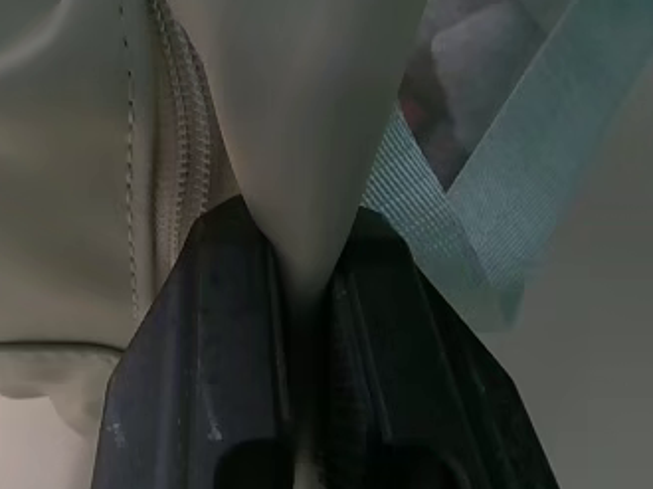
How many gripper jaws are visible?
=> Two gripper jaws are visible.
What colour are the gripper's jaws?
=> The gripper's jaws are black.
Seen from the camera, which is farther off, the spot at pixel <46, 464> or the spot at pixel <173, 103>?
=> the spot at pixel <46, 464>
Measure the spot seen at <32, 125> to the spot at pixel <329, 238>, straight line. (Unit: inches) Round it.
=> around 2 inches
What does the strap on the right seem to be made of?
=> Woven fabric webbing
